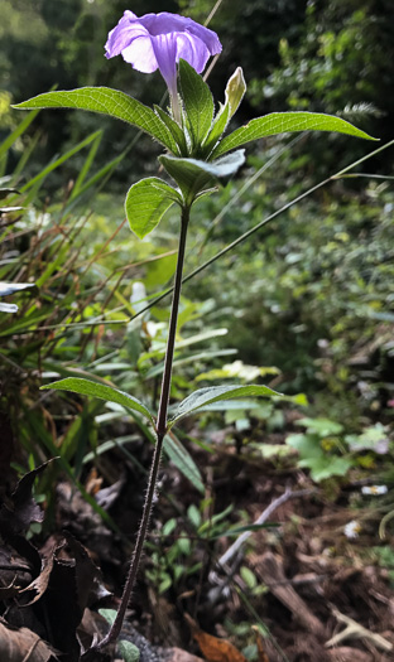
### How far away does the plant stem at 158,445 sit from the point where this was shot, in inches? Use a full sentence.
The plant stem at 158,445 has a depth from the camera of 9.5in.

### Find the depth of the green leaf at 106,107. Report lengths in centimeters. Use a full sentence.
In this image, the depth of the green leaf at 106,107 is roughly 21.7cm.

